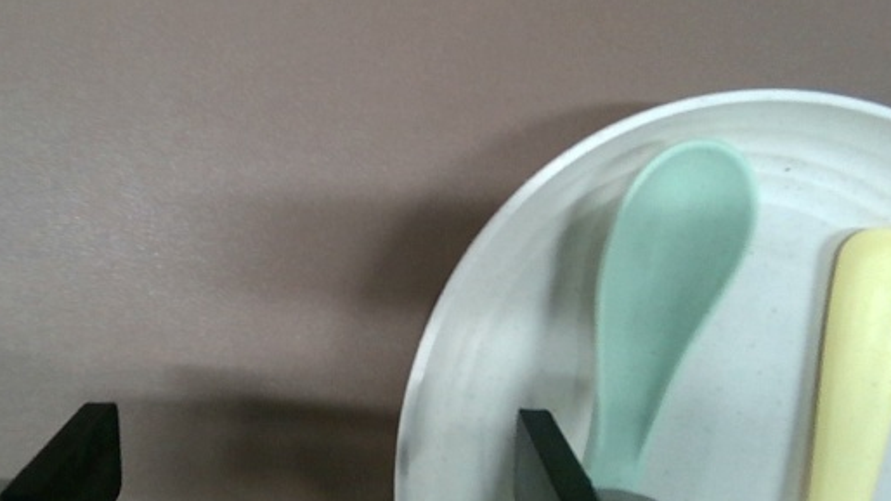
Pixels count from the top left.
[request] The teal spoon: how long?
[reply] 8.3cm
[request] Looking at the picture, what's the actual width of the teal spoon?
[reply] 3.1cm
[request] Find the depth of the plate.
[reply] 18.9cm
[request] What's the distance to the teal spoon from the camera position?
[reply] 18.5cm
